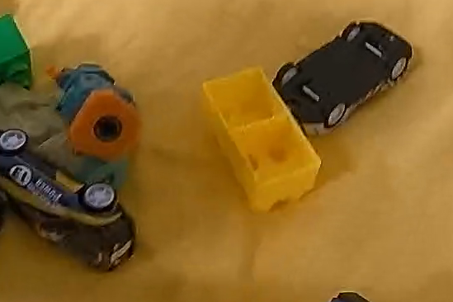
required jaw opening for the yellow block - 2.6cm
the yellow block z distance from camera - 19.9cm
